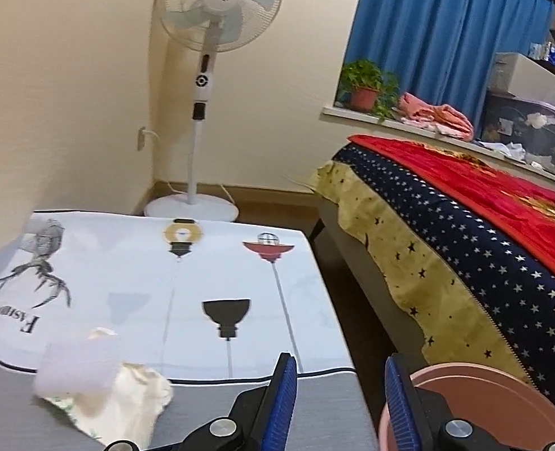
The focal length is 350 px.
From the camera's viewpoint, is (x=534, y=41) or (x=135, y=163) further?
(x=534, y=41)

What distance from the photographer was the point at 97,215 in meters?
0.524

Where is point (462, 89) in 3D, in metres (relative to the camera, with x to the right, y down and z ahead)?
(1.269, -1.041, 2.127)

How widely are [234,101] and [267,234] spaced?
107.7cm

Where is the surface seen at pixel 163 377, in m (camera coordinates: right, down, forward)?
(-0.106, 0.129, 0.276)

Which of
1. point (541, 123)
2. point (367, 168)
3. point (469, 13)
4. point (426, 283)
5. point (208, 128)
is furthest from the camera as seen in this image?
point (469, 13)

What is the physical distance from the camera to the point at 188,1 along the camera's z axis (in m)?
0.981

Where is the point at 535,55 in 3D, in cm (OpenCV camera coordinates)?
(192.8, -148.0, 196.5)

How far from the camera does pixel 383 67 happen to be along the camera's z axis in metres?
2.037

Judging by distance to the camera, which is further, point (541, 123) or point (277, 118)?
point (541, 123)

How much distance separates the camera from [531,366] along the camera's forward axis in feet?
1.022

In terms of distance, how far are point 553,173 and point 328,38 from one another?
1764 mm

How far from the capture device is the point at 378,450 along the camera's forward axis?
0.229 metres

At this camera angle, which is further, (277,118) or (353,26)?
(353,26)

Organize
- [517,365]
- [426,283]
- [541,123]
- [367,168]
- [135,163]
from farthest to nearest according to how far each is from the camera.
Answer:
[541,123], [135,163], [367,168], [426,283], [517,365]

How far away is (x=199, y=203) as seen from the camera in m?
1.420

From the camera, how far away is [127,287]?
39.9 cm

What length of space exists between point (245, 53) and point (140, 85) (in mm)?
494

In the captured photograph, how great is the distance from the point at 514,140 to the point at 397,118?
0.953m

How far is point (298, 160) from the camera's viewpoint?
5.330 ft

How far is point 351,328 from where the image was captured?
3.137 feet

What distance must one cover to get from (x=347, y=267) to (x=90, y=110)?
0.979 metres

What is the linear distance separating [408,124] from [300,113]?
0.568 m
